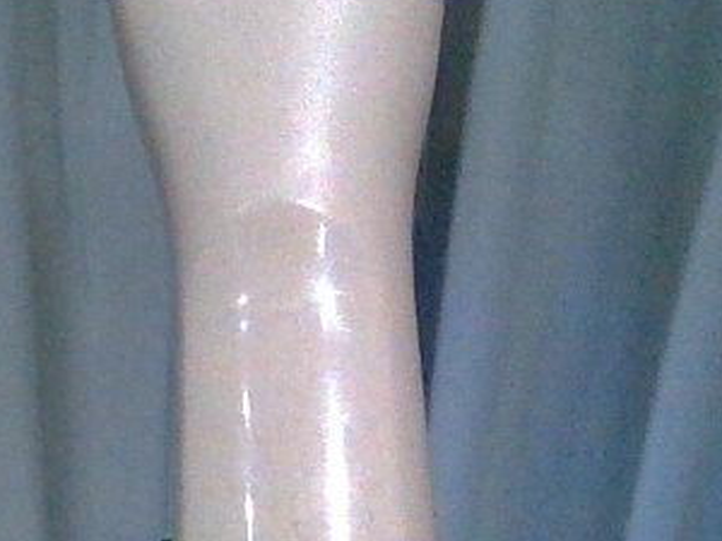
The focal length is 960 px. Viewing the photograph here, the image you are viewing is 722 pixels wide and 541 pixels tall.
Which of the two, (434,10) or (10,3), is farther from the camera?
(10,3)

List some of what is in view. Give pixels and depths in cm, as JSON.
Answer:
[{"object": "glossy cream plastic handle", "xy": [275, 256], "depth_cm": 8.6}]

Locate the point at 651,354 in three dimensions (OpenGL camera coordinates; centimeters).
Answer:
(18.1, -5.5, -63.9)

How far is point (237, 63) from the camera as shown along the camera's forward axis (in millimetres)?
93

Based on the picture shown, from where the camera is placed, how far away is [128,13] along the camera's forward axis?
0.100m

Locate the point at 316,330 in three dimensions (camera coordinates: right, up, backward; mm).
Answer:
(-4, -5, -84)

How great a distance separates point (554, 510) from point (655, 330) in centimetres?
14.5

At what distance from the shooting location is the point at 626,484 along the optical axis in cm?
64.9

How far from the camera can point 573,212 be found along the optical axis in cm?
62.7

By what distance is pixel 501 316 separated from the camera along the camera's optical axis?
2.070 feet

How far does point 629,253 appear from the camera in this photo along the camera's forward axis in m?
0.635

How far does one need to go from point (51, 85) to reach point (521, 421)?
0.374m

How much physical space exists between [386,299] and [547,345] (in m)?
0.575

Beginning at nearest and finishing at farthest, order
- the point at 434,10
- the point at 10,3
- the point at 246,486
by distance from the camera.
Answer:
1. the point at 246,486
2. the point at 434,10
3. the point at 10,3

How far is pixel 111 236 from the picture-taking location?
1.999 feet

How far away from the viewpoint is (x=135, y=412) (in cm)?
63.7

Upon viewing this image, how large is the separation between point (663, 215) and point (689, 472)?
0.533ft

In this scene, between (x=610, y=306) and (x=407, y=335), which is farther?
(x=610, y=306)
